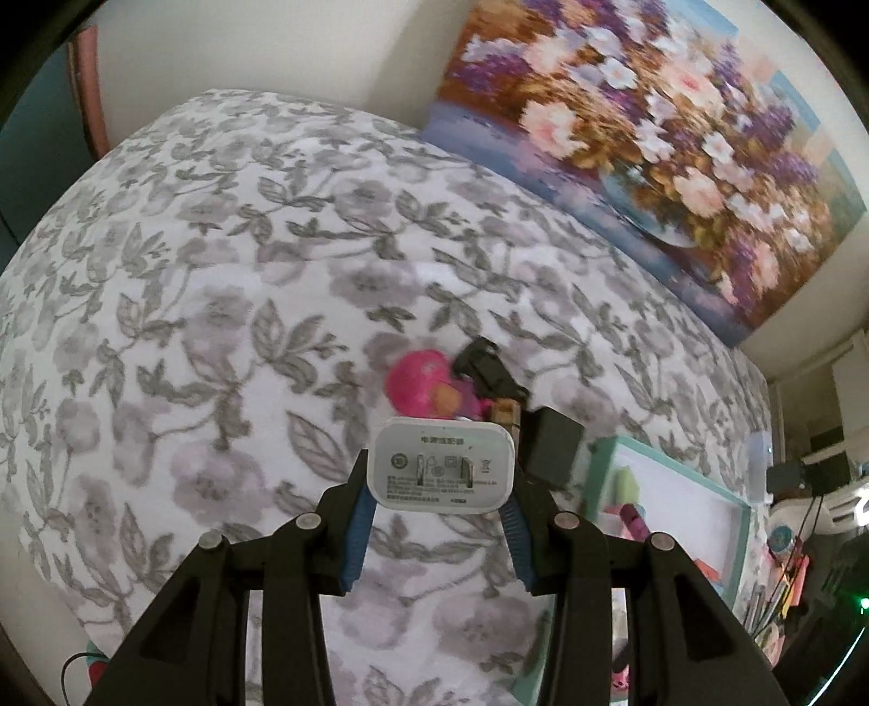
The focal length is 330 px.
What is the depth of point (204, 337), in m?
0.208
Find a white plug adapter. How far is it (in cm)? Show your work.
Pixel: (441, 468)
Opposite edges: (367, 463), (514, 469)
Span in pixels = √((514 - 367)² + (469 - 463)²) = 147 px
Real span ≈ 3.9 cm
Distance from the camera = focal length · real span / span in pixels = 330 · 3.9 / 147 = 8.8 cm
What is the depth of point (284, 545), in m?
0.063
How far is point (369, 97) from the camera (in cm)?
38.5
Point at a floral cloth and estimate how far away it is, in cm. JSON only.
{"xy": [190, 271], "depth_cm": 22.2}
